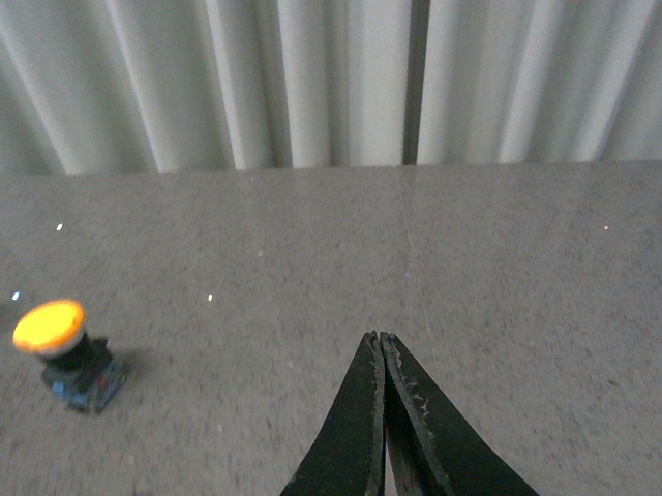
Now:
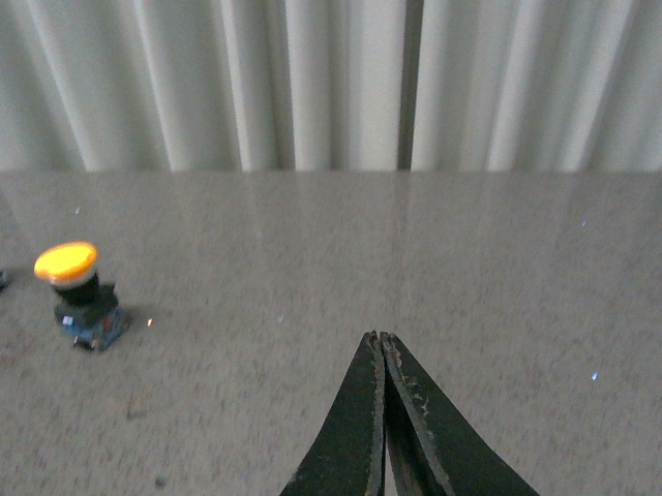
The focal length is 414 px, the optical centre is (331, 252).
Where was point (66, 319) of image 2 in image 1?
[56, 386]
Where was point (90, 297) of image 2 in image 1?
[81, 360]
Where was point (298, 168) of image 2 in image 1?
[296, 166]
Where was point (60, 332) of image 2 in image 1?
[51, 393]
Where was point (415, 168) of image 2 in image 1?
[422, 163]
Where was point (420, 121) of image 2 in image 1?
[427, 112]
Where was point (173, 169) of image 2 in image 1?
[161, 171]
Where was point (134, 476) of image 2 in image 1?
out of view
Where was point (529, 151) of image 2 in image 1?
[541, 140]
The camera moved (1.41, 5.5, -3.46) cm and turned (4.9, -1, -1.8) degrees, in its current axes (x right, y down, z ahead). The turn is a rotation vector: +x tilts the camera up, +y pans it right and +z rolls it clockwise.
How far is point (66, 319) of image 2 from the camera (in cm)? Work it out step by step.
Match in image 1: (56, 386)
Lens distortion: small
With the camera's turn undone = (56, 386) rotated by (-4.9, 1, 1.8) degrees = (53, 416)
Parallax in y = 416 − 319 = 97 px
Pixels from centre = 416 − 252 = 164 px
Depth = (focal length × move down − pixels from centre × move ahead) ÷ parallax = (414 × 5.5 − 164 × (-3.46)) ÷ 97 = (2277 − (-567.44)) ÷ 97 = 2844.44 ÷ 97 = 29.3 cm
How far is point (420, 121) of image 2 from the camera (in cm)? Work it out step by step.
Match in image 1: (427, 112)
Lens distortion: small
With the camera's turn undone = (427, 112) rotated by (-4.9, 1, 1.8) degrees = (436, 153)
Parallax in y = 153 − 121 = 32 px
Pixels from centre = 153 − 252 = -99 px
Depth = (focal length × move down − pixels from centre × move ahead) ÷ parallax = (414 × 5.5 − (-99) × (-3.46)) ÷ 32 = (2277 − 342.54) ÷ 32 = 1934.46 ÷ 32 = 60.5 cm
